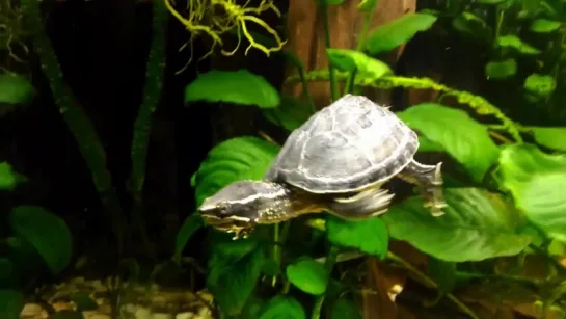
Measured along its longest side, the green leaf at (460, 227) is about 0.099 m.
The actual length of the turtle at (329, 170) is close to 0.126 m.
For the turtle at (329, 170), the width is 0.060 m.
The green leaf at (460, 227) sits 0.635 m from the camera.
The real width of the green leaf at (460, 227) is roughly 0.049 m.
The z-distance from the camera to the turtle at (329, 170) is 0.519 m.
